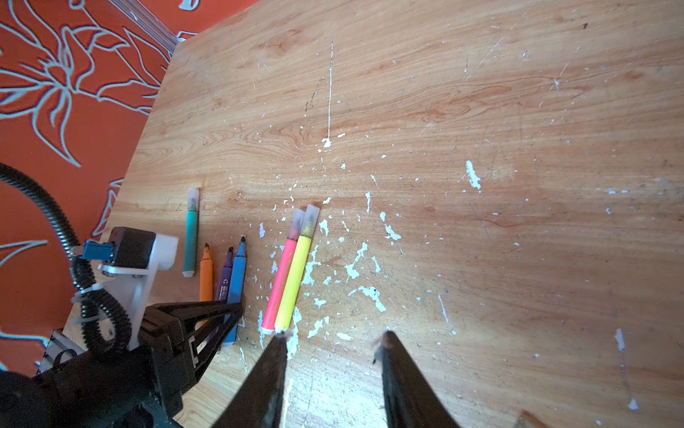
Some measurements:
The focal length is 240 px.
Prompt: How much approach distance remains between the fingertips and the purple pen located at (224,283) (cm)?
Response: approx. 18 cm

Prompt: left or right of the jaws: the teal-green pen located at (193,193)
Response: left

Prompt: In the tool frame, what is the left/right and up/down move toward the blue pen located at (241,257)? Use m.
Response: left by 0.12 m and down by 0.11 m

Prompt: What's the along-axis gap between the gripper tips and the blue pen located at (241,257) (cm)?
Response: approx. 19 cm

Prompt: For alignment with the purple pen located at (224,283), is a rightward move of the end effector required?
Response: no

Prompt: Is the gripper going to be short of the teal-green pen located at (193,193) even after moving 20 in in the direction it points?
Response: no

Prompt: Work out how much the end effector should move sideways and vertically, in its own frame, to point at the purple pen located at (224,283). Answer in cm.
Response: left by 14 cm and down by 13 cm

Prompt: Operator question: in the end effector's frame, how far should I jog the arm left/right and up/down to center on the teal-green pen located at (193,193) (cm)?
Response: left by 24 cm and down by 8 cm

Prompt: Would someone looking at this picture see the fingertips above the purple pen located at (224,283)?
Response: no

